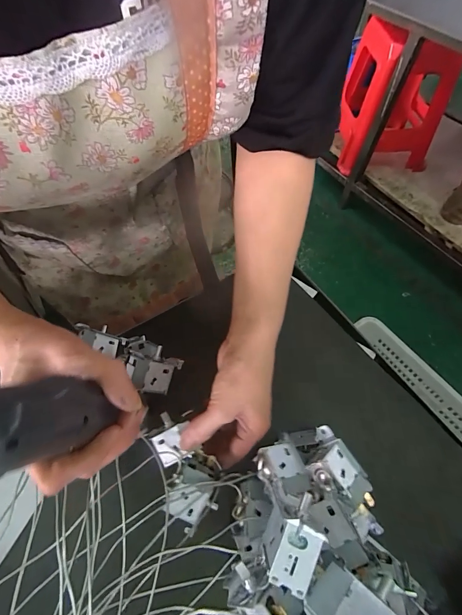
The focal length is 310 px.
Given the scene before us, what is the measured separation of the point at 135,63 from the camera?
0.599 ft

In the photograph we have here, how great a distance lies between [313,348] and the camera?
1.546ft

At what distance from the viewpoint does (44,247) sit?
370mm

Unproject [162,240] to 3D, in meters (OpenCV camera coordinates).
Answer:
(-0.101, -0.098, 0.461)

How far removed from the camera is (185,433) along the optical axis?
0.945ft

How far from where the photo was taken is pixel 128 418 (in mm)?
213

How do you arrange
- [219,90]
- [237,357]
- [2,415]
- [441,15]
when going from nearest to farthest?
[2,415], [219,90], [237,357], [441,15]

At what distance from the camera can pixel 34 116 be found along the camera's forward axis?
181 mm

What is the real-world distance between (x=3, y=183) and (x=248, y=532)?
1.044ft

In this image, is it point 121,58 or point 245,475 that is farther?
point 245,475

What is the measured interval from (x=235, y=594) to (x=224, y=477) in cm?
8.4

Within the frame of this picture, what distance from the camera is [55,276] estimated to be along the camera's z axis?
0.476 metres

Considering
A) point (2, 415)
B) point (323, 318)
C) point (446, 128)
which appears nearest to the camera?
point (2, 415)

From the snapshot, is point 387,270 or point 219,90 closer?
point 219,90

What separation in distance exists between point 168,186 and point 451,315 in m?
1.260

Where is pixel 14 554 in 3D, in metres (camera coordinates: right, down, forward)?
(-0.206, 0.235, 0.298)

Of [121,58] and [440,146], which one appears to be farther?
[440,146]

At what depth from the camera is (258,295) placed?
0.932 feet

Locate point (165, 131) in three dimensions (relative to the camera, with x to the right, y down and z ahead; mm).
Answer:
(-48, -128, 228)

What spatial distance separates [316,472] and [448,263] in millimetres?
1304

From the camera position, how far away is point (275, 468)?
27.3 centimetres

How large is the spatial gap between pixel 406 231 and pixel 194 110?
132.7 centimetres

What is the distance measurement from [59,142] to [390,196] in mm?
1435
